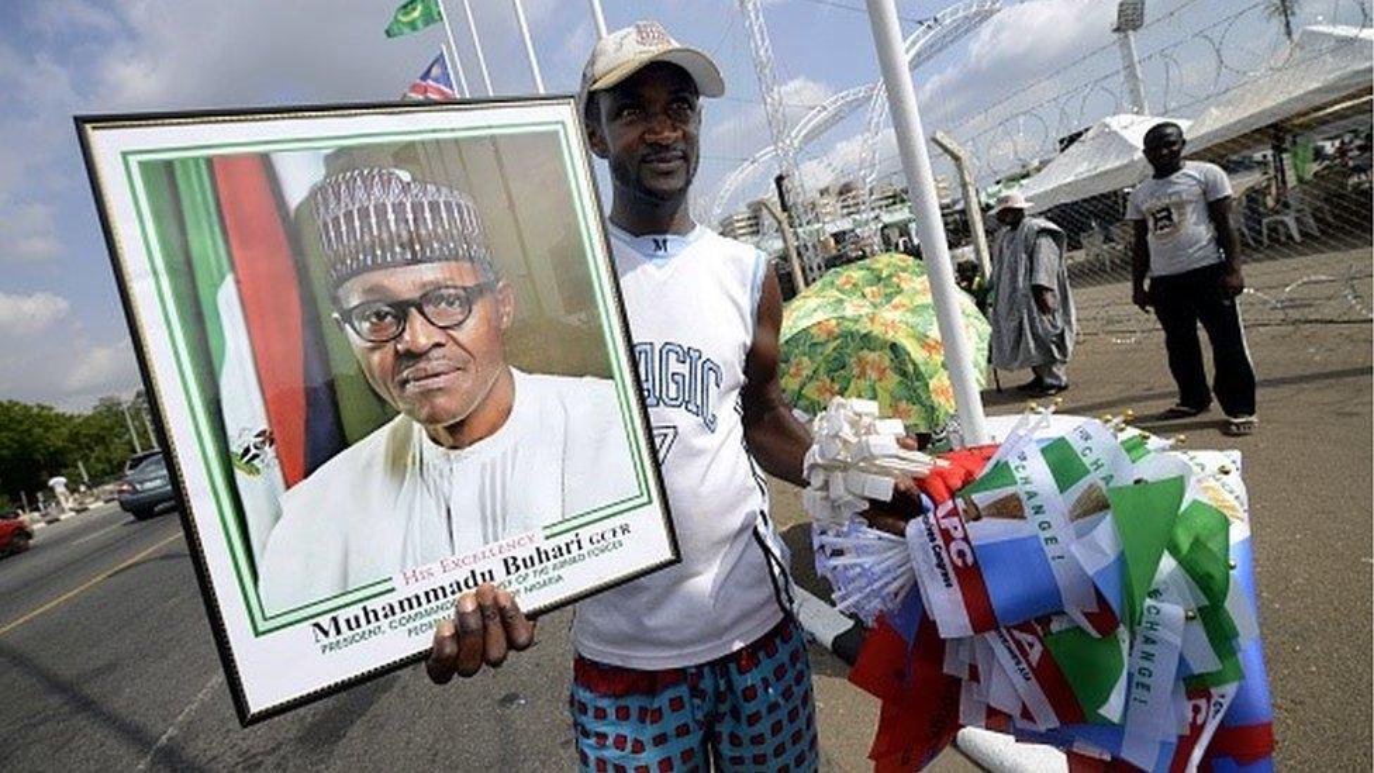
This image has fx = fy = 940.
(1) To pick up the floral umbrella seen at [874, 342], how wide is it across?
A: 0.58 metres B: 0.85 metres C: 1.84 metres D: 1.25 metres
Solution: B: 0.85 metres
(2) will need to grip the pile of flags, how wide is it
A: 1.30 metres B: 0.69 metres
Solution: B: 0.69 metres
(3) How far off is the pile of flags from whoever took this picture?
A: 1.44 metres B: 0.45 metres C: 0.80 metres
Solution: A: 1.44 metres
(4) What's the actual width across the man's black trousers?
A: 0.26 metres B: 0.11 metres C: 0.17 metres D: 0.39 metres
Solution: D: 0.39 metres
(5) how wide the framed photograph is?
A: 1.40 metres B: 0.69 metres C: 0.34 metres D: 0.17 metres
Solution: B: 0.69 metres
